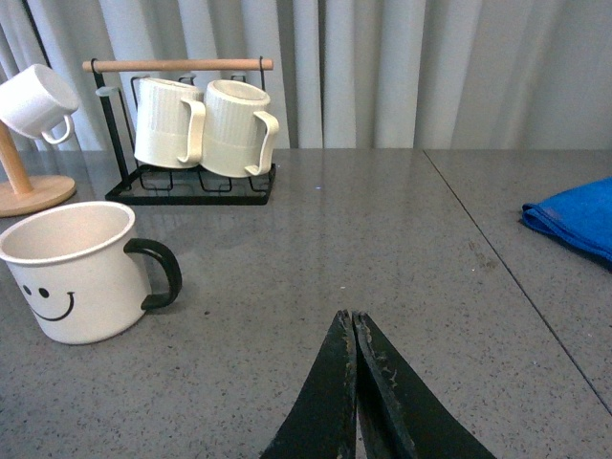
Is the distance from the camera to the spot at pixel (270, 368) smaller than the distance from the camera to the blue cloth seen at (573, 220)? yes
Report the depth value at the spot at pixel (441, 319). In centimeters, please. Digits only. 32.8
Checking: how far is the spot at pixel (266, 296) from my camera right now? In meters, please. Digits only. 0.358
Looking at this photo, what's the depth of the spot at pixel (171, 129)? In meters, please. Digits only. 0.466
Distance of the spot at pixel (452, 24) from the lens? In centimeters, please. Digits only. 63.7
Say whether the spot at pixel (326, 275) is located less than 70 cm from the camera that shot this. yes
